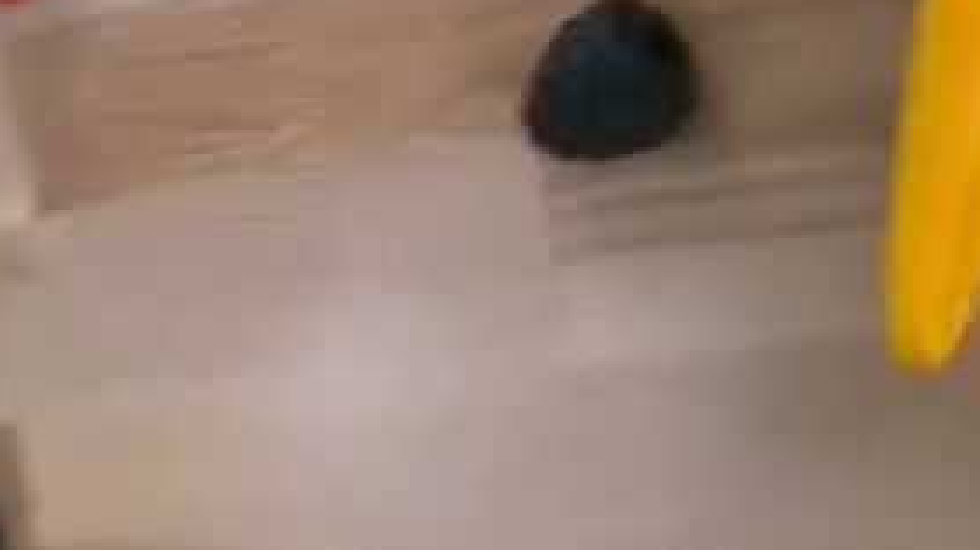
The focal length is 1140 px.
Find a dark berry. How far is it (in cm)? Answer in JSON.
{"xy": [610, 78], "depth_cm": 16.7}
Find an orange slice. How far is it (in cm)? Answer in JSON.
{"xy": [953, 113], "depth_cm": 15.1}
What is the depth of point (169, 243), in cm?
23.5
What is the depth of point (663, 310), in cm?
18.8
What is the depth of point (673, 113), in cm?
17.0
